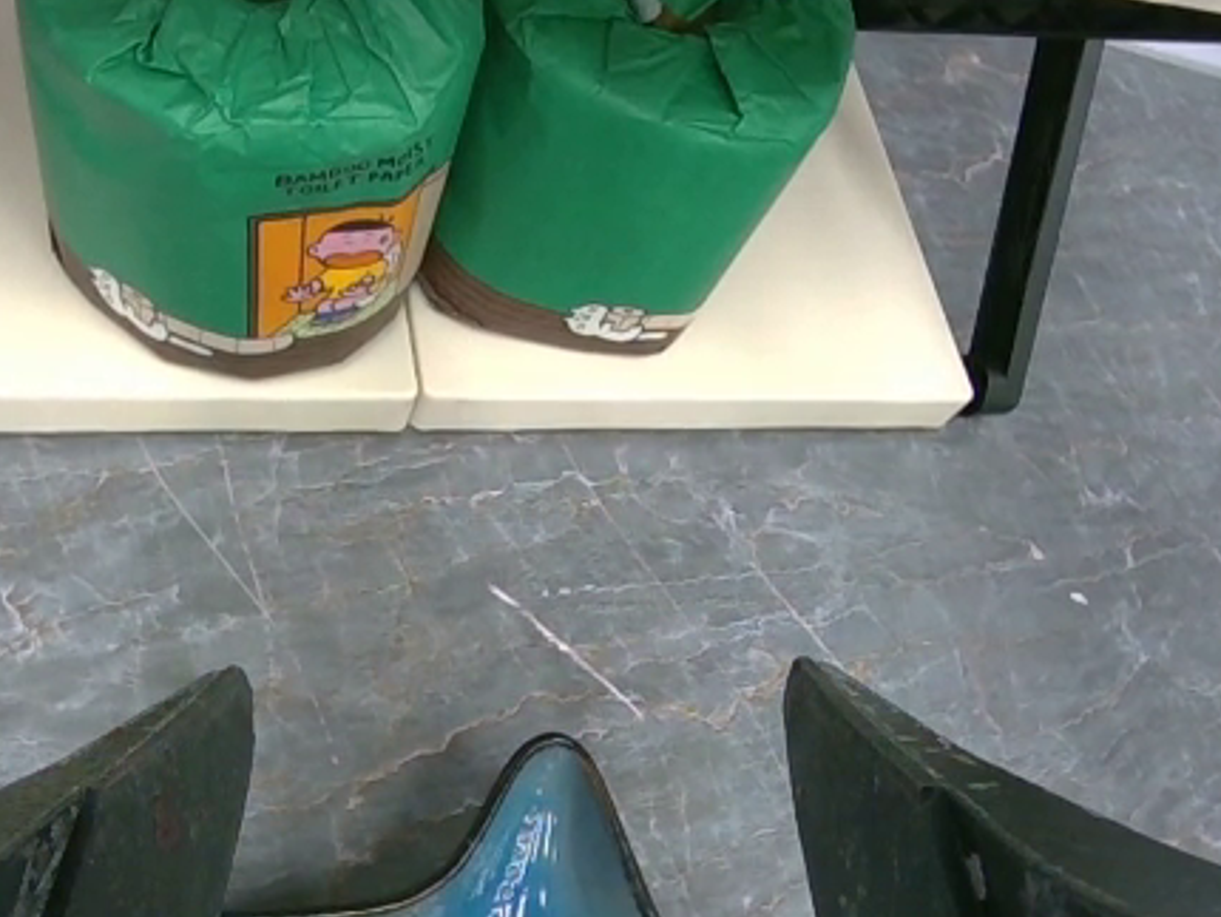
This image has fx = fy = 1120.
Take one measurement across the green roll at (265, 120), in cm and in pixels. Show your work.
Actual span ≈ 10.7 cm
Opposite edges: (35, 120), (461, 120)
Apparent span = 461 - 35 = 426 px
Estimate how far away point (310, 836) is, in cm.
33.1
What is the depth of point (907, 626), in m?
0.428
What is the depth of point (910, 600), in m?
0.434
